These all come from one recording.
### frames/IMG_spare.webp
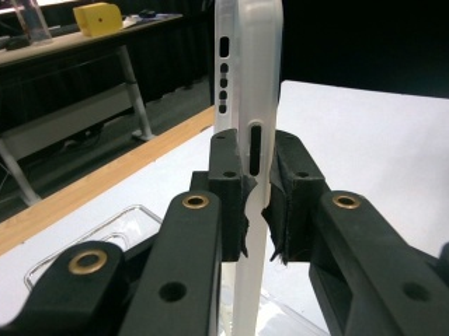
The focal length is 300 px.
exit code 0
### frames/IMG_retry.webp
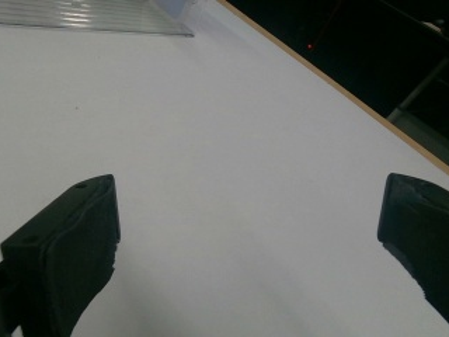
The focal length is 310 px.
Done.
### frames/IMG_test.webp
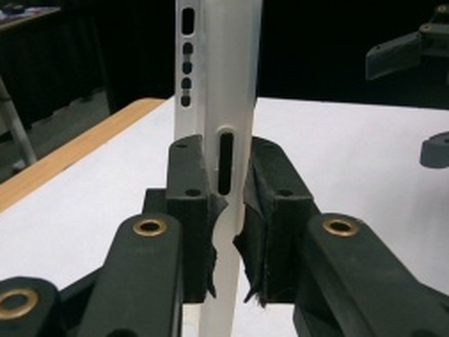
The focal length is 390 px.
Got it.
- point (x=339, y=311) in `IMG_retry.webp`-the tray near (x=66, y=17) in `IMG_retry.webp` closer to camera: point (x=339, y=311) in `IMG_retry.webp`
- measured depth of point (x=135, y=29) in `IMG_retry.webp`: 318 mm
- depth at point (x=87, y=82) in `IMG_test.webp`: 2551 mm
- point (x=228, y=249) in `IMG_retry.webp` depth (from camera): 173 mm
